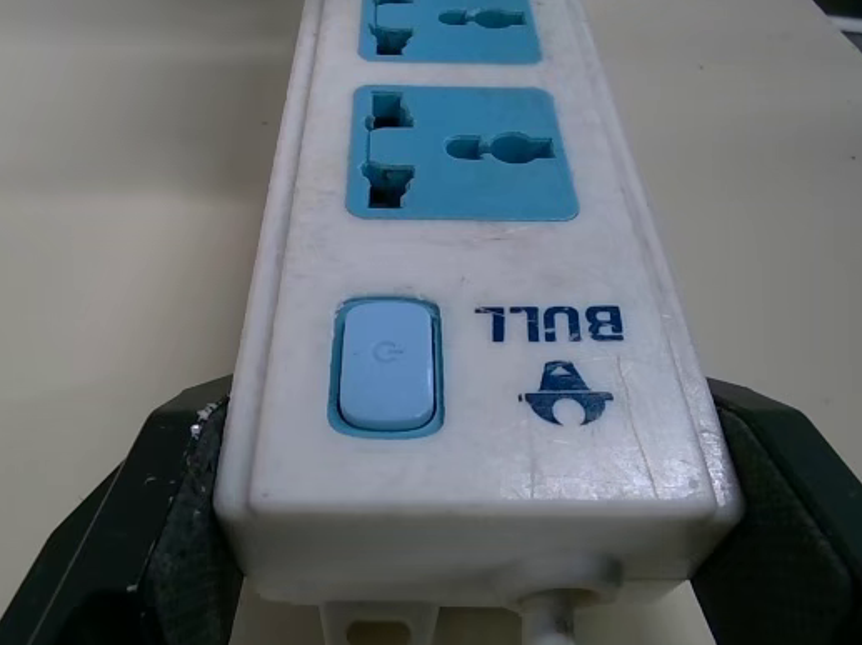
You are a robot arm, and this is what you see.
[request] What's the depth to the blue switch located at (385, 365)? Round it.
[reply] Close to 8 cm.
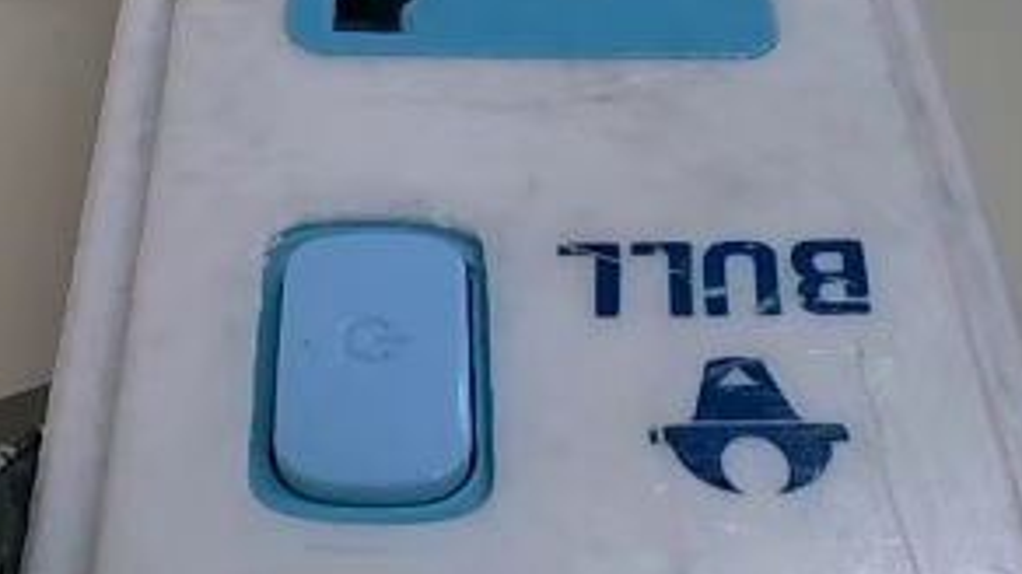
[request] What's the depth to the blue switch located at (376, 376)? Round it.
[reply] Close to 8 cm.
